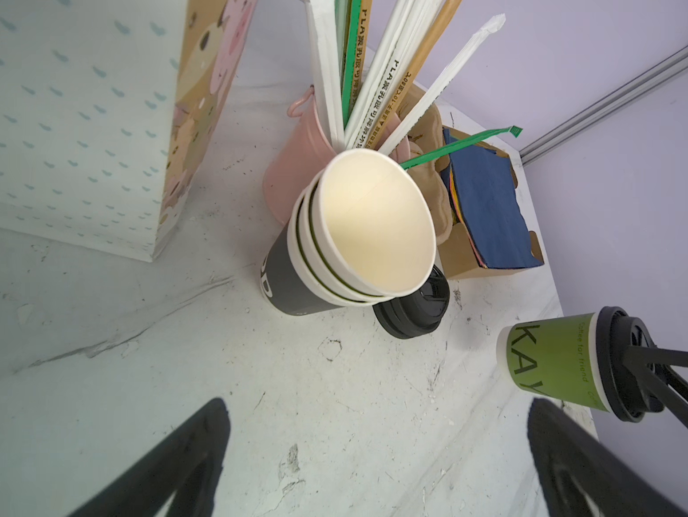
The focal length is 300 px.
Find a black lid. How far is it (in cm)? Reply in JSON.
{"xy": [410, 315], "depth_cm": 31.2}
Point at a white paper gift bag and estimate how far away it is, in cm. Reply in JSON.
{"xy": [99, 67], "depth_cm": 8.8}
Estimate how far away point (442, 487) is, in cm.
31.6
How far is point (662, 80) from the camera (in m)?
0.609
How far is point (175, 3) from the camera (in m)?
0.073
